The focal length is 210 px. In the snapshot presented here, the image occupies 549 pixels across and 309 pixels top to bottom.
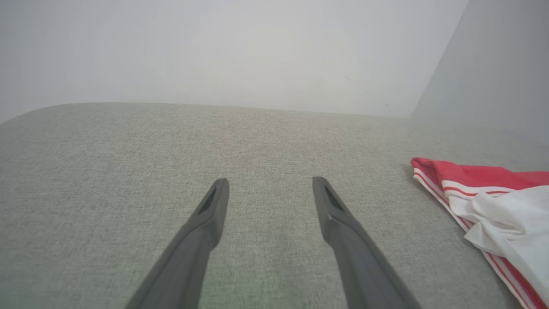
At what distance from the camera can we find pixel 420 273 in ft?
0.510

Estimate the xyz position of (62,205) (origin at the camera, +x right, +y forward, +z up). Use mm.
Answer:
(-185, 175, -52)

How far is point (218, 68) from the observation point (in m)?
0.536

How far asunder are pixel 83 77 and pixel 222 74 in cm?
34.6

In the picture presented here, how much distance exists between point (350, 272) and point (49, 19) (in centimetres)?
71.7

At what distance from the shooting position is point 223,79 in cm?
55.1

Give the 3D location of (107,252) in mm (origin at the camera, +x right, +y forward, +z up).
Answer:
(-121, 148, -77)

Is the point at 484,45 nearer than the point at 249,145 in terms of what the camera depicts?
No

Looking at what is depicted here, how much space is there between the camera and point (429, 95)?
0.650m

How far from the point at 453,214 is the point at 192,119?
13.43 inches

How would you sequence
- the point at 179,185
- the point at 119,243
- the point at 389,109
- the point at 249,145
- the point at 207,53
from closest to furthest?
the point at 119,243, the point at 179,185, the point at 249,145, the point at 207,53, the point at 389,109

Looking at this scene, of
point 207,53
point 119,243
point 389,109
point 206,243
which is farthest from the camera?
point 389,109

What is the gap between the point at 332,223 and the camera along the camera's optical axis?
0.264 feet

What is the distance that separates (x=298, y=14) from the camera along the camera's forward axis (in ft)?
1.606

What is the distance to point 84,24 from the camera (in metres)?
0.450

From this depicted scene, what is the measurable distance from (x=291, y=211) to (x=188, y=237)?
130 millimetres

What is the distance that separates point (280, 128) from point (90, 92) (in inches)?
21.34

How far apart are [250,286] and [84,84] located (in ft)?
2.140

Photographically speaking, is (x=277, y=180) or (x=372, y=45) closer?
(x=277, y=180)

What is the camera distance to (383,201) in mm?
206

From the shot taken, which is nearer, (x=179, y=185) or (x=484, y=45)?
(x=179, y=185)

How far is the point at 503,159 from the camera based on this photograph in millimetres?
301

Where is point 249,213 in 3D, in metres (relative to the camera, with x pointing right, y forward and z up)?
(-0.021, 0.182, -0.058)
